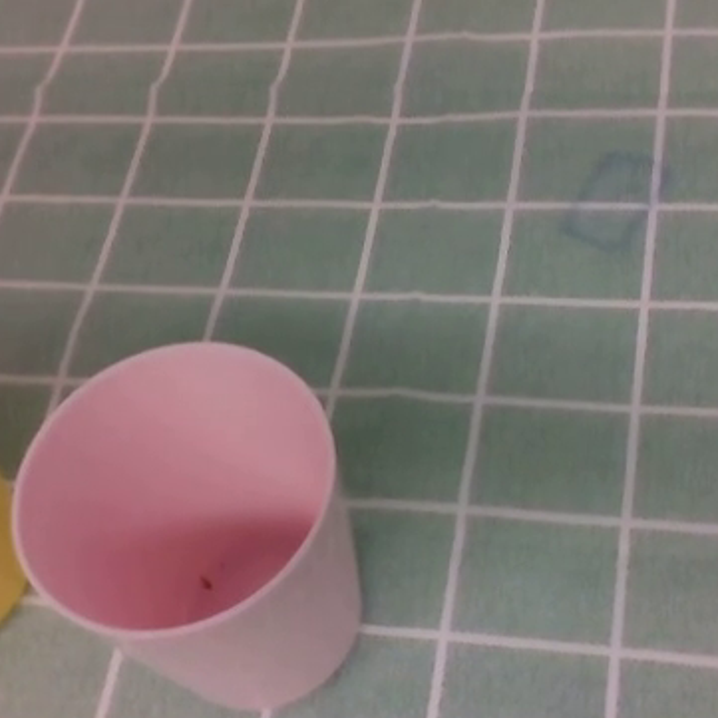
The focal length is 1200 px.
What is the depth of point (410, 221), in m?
0.45
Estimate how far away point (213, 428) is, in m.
0.33
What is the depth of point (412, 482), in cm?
38.8
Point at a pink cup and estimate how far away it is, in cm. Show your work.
Pixel: (181, 526)
Opposite edges: (146, 352), (216, 700)
Apparent size = sqrt((216 - 146)^2 + (700 - 352)^2) = 355 px
True size ≈ 9.6 cm
Distance = focal length * true size / apparent size = 1200 * 9.6 / 355 = 32.5 cm
